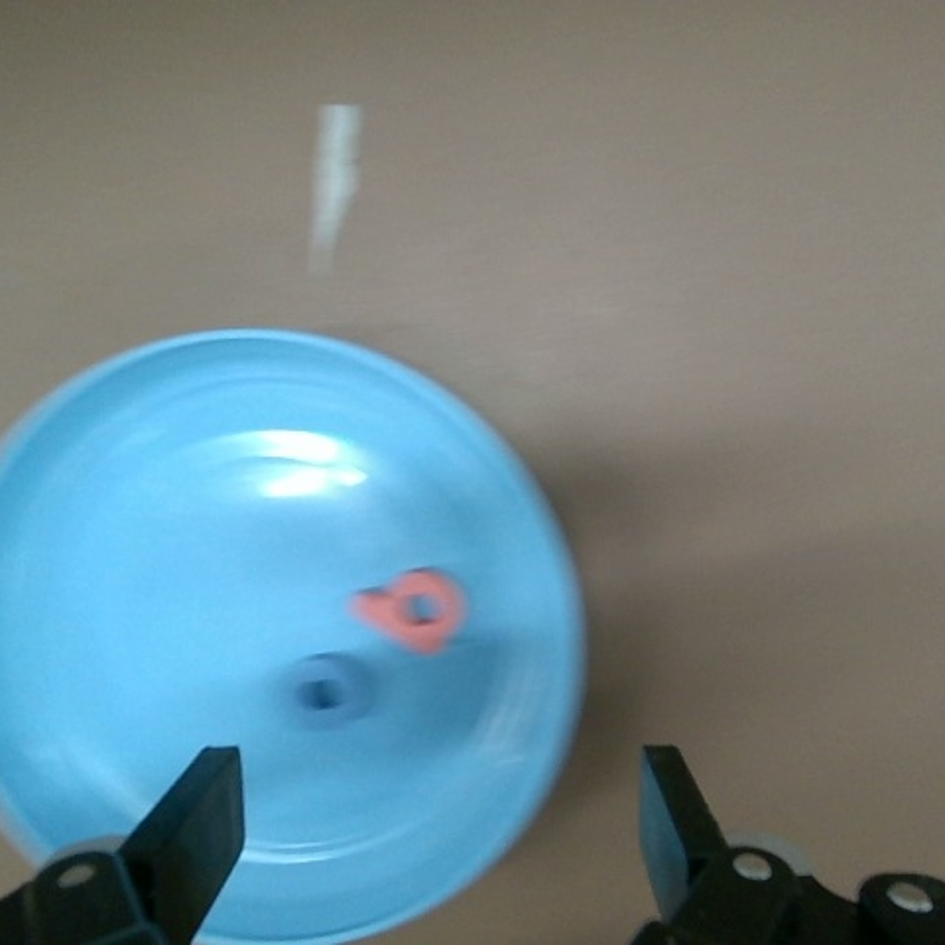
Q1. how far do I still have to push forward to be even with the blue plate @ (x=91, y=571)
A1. 0.086 m

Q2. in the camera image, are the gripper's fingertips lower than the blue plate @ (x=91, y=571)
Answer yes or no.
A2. yes

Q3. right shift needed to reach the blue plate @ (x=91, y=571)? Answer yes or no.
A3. no

